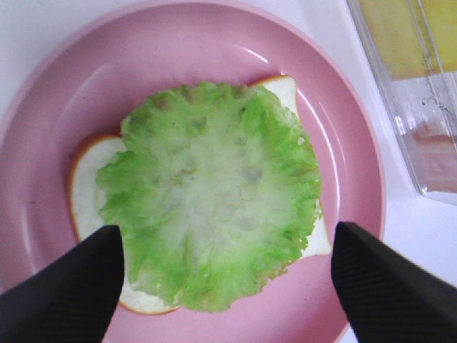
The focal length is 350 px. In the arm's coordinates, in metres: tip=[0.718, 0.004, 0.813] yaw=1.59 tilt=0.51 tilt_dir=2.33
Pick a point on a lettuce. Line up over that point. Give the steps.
Lettuce: at (213, 186)
Where the gripper would land: (182, 217)
Gap right in the image ≈ 0.015 m
Gap up in the image ≈ 0.015 m
Image right, in the arm's axes = (cos(yaw), sin(yaw)) = (cos(1.59), sin(1.59)) = (-0.019, 1.000)
Image up, in the arm's axes = (-sin(yaw), cos(yaw)) = (-1.000, -0.019)
Move = gap right · image right + gap up · image up = 0.015 · (-0.019, 1.000) + 0.015 · (-1.000, -0.019) = (-0.015, 0.015) m
Goal = tip + move = (0.718, 0.004) + (-0.015, 0.015) = (0.703, 0.019) m
Length of the move = √((-0.015)² + 0.015²) = 0.021 m
Lined up to begin with (within 0.02 m)? 0.021 ≥ 0.02, so no
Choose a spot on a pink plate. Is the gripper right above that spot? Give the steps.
Pink plate: at (146, 48)
Where the gripper would land: (182, 217)
Gap right in the image ≈ -0.014 m
Gap up in the image ≈ 0.082 m
Image right, in the arm's axes = (cos(yaw), sin(yaw)) = (cos(1.59), sin(1.59)) = (-0.019, 1.000)
Image up, in the arm's axes = (-sin(yaw), cos(yaw)) = (-1.000, -0.019)
Move = gap right · image right + gap up · image up = -0.014 · (-0.019, 1.000) + 0.082 · (-1.000, -0.019) = (-0.082, -0.016) m
Goal = tip + move = (0.718, 0.004) + (-0.082, -0.016) = (0.636, -0.012) m
Length of the move = √((-0.082)² + (-0.016)²) = 0.084 m
Lined up (within 0.02 m)? 0.084 ≥ 0.02, so no
